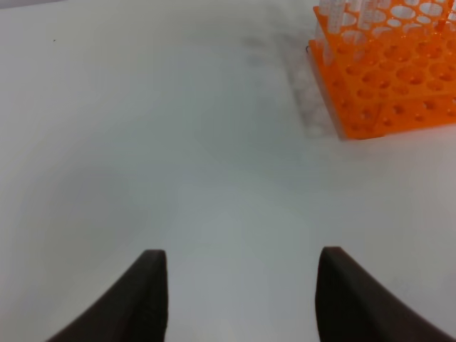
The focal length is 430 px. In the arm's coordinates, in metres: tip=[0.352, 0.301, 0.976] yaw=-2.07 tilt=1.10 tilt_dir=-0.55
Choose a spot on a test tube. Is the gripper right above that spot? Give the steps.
Test tube: pixel (333, 25)
Spot straight below the gripper: below the picture
Offset right in the picture: about 0.115 m
Offset up in the picture: about 0.344 m
Picture right, in the arm's axes = (cos(yaw), sin(yaw)) = (cos(-2.07), sin(-2.07)) = (-0.479, -0.878)
Picture up, in the arm's axes = (-sin(yaw), cos(yaw)) = (0.878, -0.479)
Move = offset right * picture right + offset up * picture up = 0.115 * (-0.479, -0.878) + 0.344 * (0.878, -0.479) = (0.247, -0.266) m
Goal = tip + move = (0.352, 0.301) + (0.247, -0.266) = (0.599, 0.035) m
Distance to move = sqrt(0.247^2 + (-0.266)^2) = 0.363 m
Lined up (within 0.02 m)? 0.363 >= 0.02, so no
